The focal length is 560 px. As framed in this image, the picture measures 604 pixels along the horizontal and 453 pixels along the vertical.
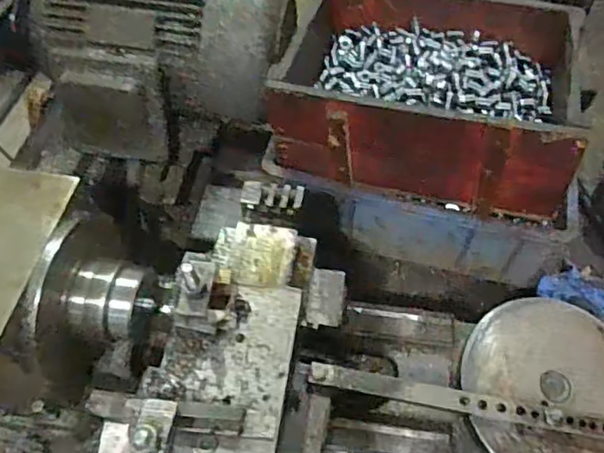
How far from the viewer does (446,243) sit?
0.738 m

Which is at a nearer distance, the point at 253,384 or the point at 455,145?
the point at 253,384

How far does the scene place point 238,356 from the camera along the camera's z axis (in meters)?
0.526

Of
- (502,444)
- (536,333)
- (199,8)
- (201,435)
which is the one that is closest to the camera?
(201,435)

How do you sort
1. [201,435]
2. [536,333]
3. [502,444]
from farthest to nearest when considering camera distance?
[536,333]
[502,444]
[201,435]

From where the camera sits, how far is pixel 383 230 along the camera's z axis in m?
0.752

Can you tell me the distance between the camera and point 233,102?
70.4 centimetres

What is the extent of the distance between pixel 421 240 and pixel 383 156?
16.7 centimetres

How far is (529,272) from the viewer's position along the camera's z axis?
2.444 ft

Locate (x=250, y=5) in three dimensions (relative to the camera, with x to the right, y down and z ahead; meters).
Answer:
(-0.059, -0.262, 0.659)

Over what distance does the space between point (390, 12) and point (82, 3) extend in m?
0.388

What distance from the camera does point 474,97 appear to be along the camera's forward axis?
2.162ft

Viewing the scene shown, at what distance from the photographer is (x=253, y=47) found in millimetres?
656

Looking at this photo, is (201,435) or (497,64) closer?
(201,435)

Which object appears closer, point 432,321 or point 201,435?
point 201,435

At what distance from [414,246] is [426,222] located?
0.151 ft

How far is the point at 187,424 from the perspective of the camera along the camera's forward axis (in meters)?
0.492

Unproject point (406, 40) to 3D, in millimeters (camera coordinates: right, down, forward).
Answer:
(142, -249, 729)

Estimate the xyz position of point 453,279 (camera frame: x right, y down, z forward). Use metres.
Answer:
(0.217, 0.075, 0.783)

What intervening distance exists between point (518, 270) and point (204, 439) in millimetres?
473

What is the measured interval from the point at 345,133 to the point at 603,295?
404mm

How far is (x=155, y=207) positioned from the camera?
0.783 m

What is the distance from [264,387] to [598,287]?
485mm
